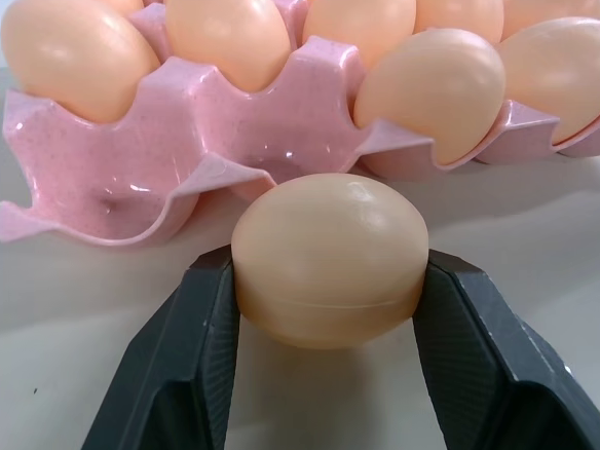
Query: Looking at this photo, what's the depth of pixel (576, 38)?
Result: Looks like 114 mm.
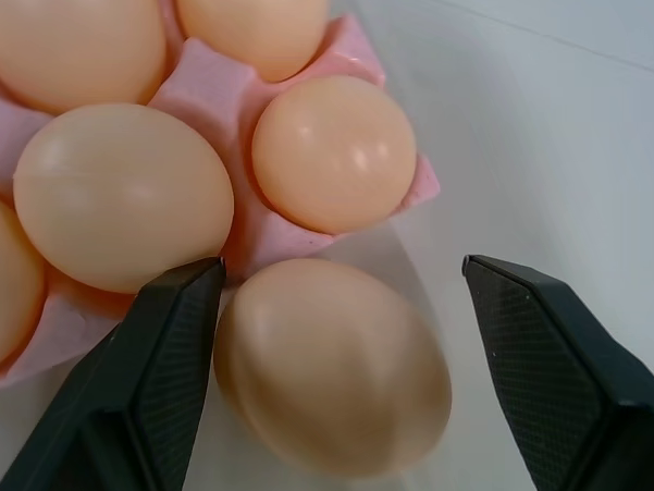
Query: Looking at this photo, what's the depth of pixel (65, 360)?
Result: Looks like 84 mm.
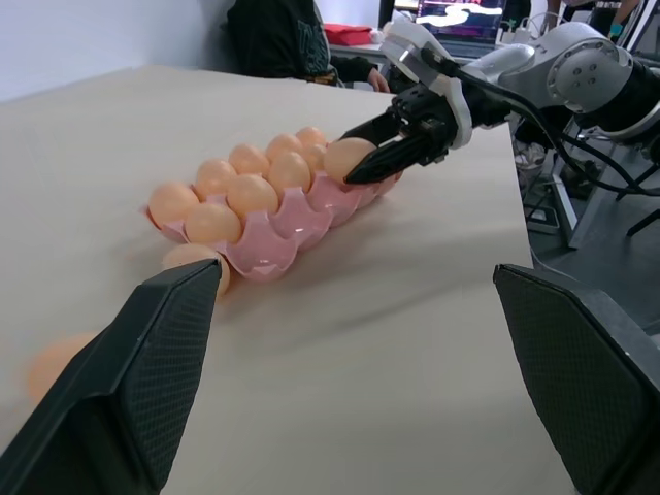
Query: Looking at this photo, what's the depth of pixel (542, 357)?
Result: Looks like 81 mm.
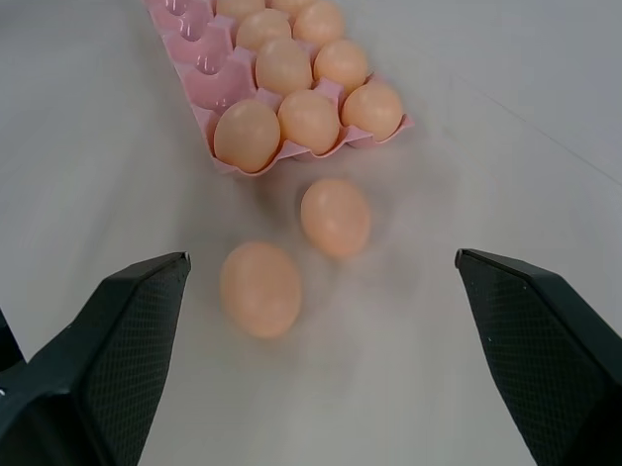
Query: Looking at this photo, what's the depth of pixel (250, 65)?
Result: Looks like 280 mm.
